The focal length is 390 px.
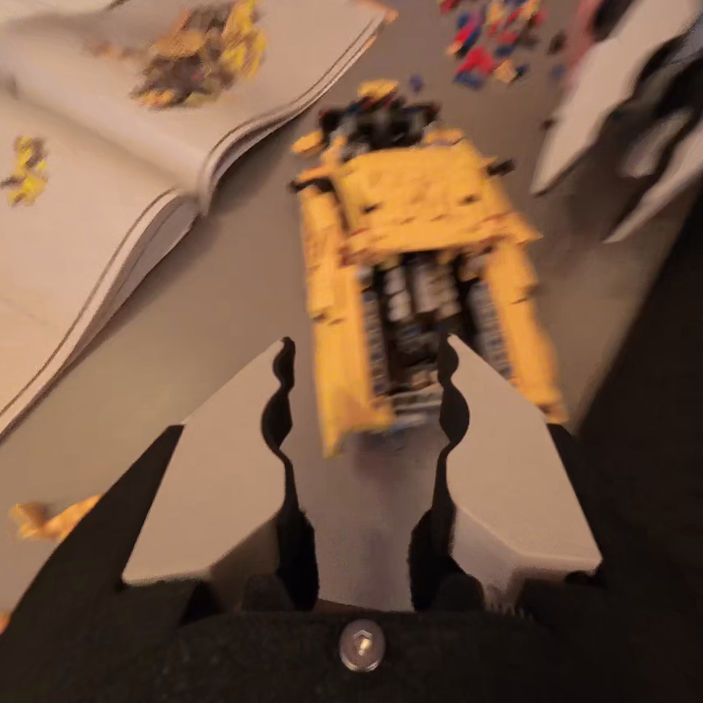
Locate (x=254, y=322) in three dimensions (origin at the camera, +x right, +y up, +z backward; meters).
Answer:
(-0.059, 0.016, -0.247)

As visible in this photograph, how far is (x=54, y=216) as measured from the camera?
245mm

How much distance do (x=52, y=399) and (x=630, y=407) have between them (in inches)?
12.79

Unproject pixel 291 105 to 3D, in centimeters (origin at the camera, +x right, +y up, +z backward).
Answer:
(-4.3, 18.3, -30.9)

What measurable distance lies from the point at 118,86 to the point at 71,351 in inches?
7.16

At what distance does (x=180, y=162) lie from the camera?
26.5 centimetres

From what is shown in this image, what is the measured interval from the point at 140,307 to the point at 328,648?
24.8 centimetres

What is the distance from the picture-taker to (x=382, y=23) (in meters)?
0.36

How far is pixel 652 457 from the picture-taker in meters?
0.19

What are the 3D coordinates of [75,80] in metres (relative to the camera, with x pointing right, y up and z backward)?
(-0.182, 0.177, -0.282)

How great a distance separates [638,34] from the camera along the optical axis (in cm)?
17.9

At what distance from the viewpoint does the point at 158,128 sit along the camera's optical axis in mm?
269

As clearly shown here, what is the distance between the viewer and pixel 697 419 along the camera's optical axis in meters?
0.20

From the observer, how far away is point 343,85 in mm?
330

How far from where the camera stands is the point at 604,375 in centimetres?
23.1
